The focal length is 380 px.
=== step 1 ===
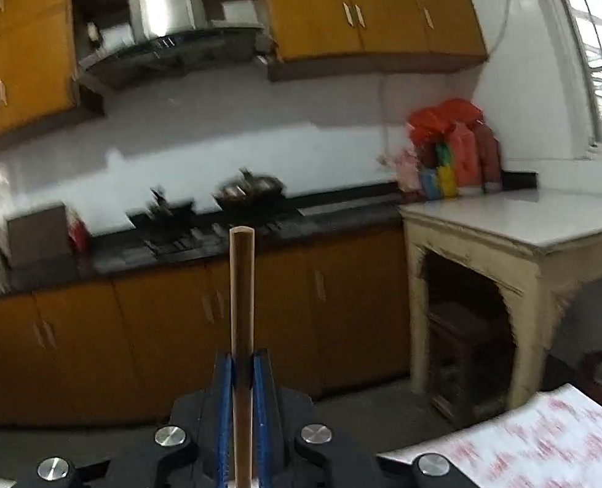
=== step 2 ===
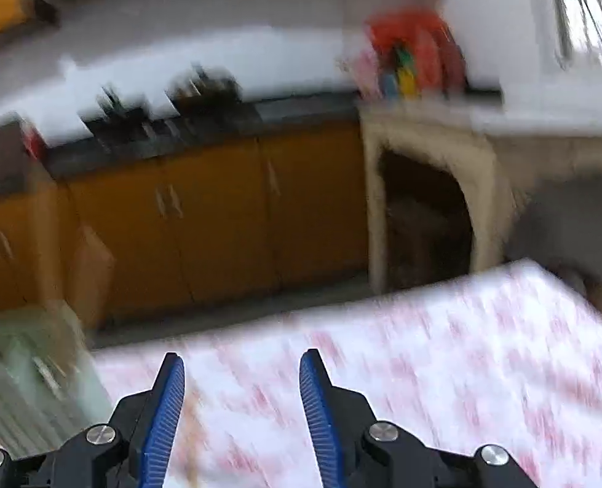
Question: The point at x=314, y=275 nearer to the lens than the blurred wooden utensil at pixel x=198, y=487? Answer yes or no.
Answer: No

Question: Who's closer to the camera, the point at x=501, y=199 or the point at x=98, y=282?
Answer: point at x=501, y=199

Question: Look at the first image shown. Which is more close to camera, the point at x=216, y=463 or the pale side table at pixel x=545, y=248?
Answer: point at x=216, y=463

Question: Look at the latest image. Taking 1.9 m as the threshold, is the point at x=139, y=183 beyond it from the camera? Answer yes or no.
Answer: No

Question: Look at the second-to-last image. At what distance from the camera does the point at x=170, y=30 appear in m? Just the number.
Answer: 1.31

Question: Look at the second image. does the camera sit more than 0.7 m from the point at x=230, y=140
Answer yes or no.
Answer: Yes

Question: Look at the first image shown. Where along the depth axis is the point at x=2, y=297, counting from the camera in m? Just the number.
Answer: 1.24

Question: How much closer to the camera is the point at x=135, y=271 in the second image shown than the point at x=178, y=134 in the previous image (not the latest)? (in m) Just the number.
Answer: 0.38

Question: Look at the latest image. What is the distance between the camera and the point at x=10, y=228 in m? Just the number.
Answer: 1.21

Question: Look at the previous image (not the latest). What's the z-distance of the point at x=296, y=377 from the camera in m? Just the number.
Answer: 1.53

